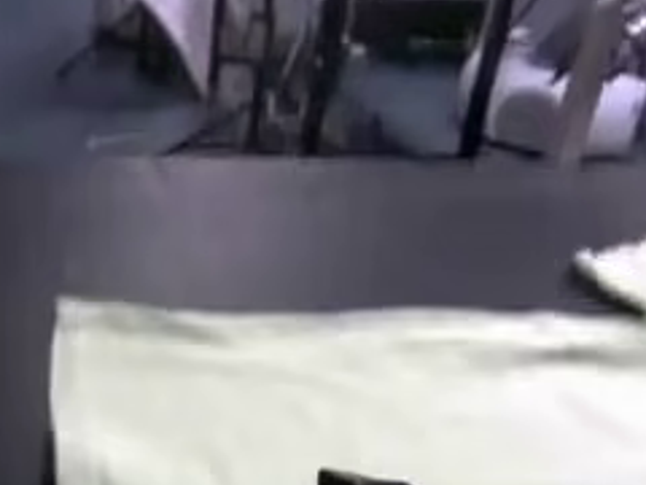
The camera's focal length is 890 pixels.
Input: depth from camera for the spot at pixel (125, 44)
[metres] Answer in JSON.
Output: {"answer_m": 3.8}
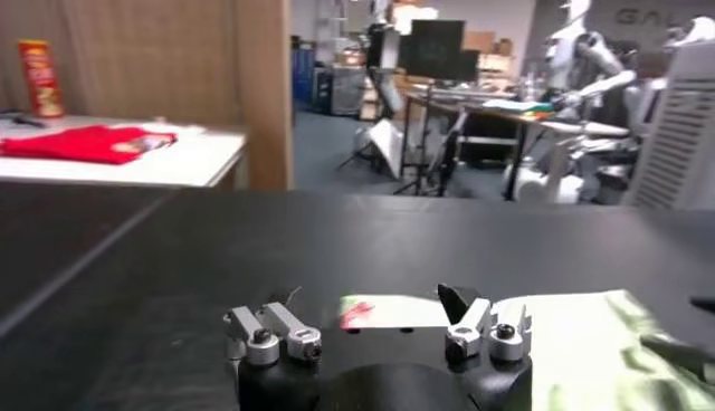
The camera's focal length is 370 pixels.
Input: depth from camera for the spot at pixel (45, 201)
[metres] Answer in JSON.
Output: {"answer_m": 0.5}
